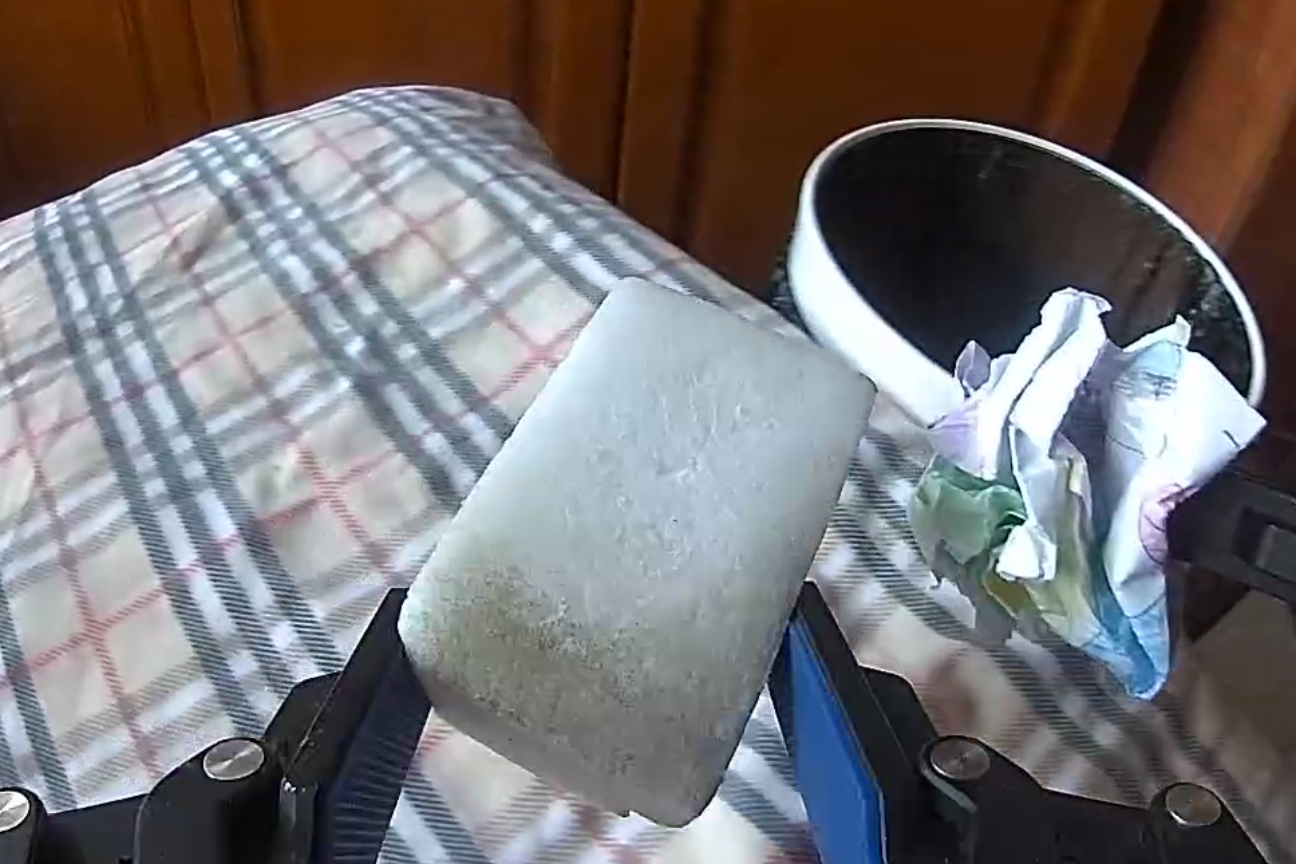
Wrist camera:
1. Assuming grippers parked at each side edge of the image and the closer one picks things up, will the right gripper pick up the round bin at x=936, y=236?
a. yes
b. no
a. yes
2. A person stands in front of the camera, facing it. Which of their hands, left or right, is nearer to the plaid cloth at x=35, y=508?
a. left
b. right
b. right
